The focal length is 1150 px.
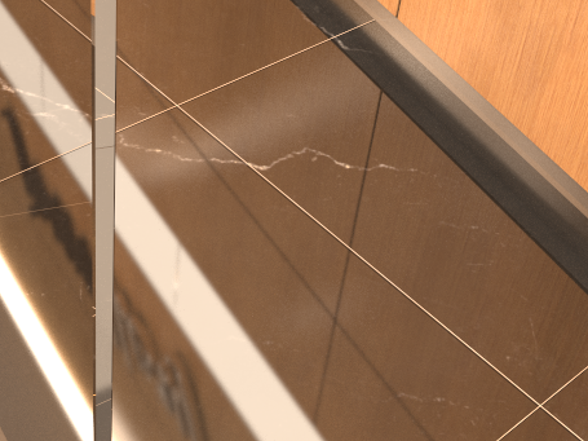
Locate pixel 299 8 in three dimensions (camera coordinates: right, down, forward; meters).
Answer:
(0.01, -0.52, 2.77)

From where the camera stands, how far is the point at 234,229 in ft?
7.18

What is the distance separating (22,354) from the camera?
1.31 metres

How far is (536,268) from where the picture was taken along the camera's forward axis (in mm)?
2203

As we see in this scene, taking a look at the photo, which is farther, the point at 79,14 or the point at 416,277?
the point at 416,277

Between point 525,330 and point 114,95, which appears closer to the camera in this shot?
point 114,95

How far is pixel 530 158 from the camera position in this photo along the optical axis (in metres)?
2.43

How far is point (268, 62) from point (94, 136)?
174 centimetres

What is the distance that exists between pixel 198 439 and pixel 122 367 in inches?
7.4

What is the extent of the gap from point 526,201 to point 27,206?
4.74 ft

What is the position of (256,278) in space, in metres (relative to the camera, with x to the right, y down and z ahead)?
(-0.07, 0.11, 2.10)

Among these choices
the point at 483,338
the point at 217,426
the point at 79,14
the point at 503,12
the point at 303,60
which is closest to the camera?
the point at 79,14

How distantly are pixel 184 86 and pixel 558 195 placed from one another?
836 mm

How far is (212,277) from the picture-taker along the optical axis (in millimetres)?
2092

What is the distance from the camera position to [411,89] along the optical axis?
258cm

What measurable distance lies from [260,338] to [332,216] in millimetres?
350

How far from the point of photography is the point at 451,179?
2.37 metres

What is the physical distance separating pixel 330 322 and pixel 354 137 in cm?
53

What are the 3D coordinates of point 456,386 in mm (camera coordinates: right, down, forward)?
(280, 284, 1970)

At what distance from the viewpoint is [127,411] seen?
6.09ft

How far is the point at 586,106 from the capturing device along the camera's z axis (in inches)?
84.8

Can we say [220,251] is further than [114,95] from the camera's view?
Yes

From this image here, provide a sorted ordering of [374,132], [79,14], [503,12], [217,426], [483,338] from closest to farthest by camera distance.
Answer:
[79,14] → [217,426] → [483,338] → [503,12] → [374,132]
